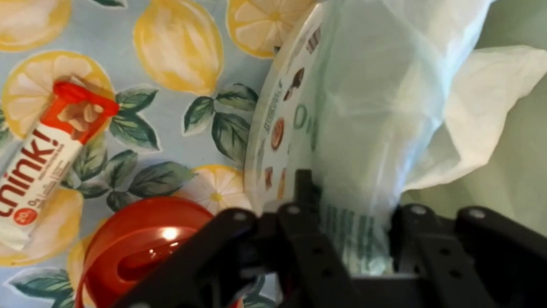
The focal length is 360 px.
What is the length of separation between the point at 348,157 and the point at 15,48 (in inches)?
10.19

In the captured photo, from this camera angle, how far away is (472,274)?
0.292ft

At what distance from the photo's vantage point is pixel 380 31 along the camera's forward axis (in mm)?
127

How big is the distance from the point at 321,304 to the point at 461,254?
0.147ft

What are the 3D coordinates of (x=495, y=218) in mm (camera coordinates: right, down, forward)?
(73, 21, 121)

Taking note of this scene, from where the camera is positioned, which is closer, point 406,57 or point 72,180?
point 406,57

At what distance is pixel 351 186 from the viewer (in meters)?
0.13

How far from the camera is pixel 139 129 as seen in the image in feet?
0.98

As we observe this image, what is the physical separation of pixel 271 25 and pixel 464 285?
0.896 feet

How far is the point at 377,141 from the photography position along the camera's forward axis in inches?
4.92

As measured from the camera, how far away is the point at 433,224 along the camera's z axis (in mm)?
119

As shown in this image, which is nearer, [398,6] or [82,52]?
[398,6]

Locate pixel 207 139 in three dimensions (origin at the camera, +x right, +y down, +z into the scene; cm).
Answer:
(-5.9, -1.3, 32.2)

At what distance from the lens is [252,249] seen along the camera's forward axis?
0.12 m

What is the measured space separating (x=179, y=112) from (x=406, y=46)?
0.736 ft

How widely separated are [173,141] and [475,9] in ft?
0.82

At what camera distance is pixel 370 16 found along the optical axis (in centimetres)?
13.0

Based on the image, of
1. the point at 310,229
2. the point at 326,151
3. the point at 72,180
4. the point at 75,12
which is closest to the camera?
the point at 310,229

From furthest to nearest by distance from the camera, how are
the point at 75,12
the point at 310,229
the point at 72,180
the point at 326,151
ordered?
the point at 72,180 > the point at 75,12 > the point at 326,151 > the point at 310,229

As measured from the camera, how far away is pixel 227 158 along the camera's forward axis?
33.2cm

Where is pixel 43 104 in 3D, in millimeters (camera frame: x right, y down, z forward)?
(-176, -38, 273)

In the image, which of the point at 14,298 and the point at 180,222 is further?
the point at 14,298

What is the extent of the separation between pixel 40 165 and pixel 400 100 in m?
0.26
